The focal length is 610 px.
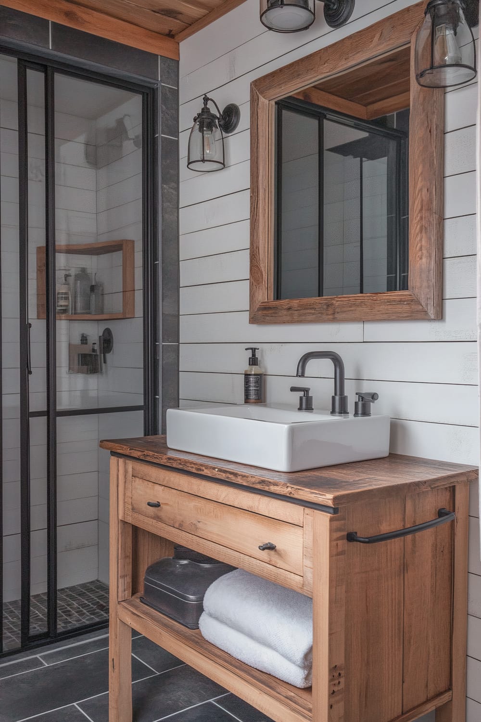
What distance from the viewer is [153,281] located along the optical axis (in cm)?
249

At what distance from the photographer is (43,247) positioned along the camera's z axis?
2.24 metres

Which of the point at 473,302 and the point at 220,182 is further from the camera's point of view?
the point at 220,182

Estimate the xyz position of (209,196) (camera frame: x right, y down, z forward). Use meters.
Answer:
(-0.12, -0.62, 2.32)

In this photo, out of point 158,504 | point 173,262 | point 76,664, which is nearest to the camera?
point 158,504

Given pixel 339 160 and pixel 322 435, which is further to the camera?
pixel 339 160

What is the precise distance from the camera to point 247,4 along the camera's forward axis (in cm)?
214

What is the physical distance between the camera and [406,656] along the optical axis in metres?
1.31

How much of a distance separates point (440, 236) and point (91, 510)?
5.25ft

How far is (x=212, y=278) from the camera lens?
7.59ft

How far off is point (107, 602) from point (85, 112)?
187 cm

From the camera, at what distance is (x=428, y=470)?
1382 mm

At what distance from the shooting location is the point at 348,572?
1.17 m

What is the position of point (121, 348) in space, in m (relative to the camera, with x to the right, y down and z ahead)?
(-0.47, -0.05, 2.41)

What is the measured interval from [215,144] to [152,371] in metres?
0.91

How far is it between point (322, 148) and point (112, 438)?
4.31 feet

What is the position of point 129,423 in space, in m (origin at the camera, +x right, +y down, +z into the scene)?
(-0.45, 0.25, 2.46)

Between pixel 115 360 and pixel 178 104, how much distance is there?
3.53 feet

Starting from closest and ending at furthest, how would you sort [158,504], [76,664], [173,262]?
1. [158,504]
2. [76,664]
3. [173,262]

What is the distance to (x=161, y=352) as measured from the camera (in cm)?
246

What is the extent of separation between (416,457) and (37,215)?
5.13 feet

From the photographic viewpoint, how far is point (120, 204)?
2414 mm

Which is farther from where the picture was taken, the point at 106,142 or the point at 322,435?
the point at 106,142
